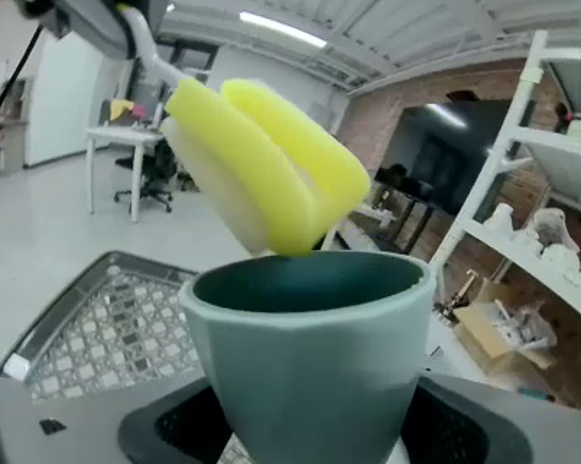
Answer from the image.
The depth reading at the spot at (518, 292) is 0.8 metres.
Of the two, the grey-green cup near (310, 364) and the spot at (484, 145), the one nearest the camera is the grey-green cup near (310, 364).
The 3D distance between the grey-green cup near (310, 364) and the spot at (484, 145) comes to 1.4 metres.
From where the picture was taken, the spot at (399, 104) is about 2.5 metres away.
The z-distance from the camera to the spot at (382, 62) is 2.8 metres.
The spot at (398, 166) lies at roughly 1.5 metres from the camera.
